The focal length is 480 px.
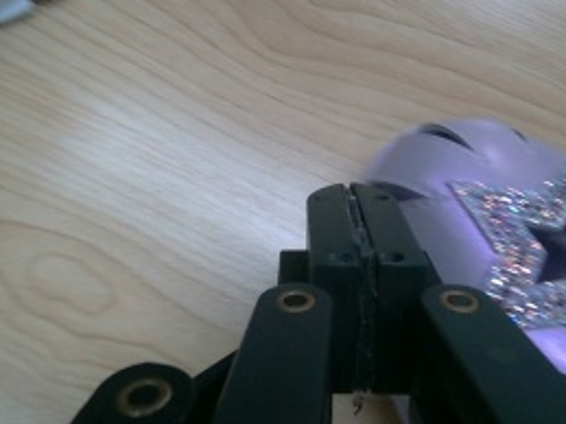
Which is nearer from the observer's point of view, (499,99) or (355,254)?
(355,254)

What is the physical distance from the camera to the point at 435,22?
167 millimetres

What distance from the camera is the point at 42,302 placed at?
0.130 m

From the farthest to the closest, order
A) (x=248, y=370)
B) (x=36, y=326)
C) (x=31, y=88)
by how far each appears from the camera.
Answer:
(x=31, y=88)
(x=36, y=326)
(x=248, y=370)

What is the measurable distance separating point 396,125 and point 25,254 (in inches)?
4.58

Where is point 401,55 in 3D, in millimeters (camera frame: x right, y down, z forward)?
(41, -54, 161)

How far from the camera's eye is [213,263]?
13.5 cm

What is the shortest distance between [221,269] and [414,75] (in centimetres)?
9.2

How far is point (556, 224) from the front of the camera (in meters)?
0.098

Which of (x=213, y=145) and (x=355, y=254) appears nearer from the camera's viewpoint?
(x=355, y=254)

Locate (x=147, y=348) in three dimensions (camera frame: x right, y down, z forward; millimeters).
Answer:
(-35, 36, 128)

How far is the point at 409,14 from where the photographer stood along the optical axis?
0.167m

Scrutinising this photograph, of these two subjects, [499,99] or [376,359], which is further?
[499,99]

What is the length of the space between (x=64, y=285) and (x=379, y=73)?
11.7cm

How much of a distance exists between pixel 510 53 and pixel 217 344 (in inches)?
5.53

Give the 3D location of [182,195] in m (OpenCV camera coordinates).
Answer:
(-0.029, -0.005, 0.141)

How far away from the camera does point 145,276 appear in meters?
0.133

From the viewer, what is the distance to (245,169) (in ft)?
0.474

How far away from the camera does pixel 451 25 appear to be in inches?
6.58

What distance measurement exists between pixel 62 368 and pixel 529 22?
0.626ft

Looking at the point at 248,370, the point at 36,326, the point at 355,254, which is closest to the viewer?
the point at 248,370

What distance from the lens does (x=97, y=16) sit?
0.158 meters

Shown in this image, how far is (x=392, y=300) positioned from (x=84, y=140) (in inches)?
4.30
